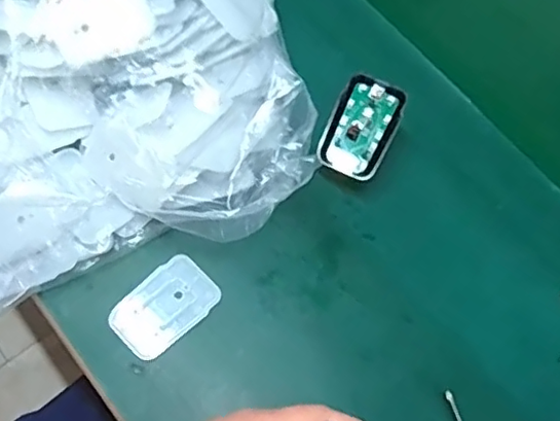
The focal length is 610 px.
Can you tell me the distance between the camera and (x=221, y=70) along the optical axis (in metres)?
0.451

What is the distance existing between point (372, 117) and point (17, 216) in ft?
0.834

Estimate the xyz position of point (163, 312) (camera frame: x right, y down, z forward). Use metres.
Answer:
(-0.079, 0.069, 0.398)

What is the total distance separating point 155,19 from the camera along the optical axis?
434 mm

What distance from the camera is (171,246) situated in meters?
0.418

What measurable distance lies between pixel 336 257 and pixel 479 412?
0.136 m

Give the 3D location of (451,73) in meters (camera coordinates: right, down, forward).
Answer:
(0.368, -0.292, 1.400)

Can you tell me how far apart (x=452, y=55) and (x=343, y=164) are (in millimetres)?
1043

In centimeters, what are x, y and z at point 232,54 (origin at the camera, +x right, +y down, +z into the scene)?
(-3.6, -11.2, 45.5)

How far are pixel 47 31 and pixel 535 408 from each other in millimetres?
408

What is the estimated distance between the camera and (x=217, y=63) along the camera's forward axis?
1.479 ft

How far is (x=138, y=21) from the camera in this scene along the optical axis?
0.427 m

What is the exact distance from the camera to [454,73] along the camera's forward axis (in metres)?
1.400

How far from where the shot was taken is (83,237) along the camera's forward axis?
38.9cm

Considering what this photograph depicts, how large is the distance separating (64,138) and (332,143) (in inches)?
7.41

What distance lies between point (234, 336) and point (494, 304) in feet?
0.577

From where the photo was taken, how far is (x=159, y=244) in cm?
41.6

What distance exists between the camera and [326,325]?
41.1 centimetres
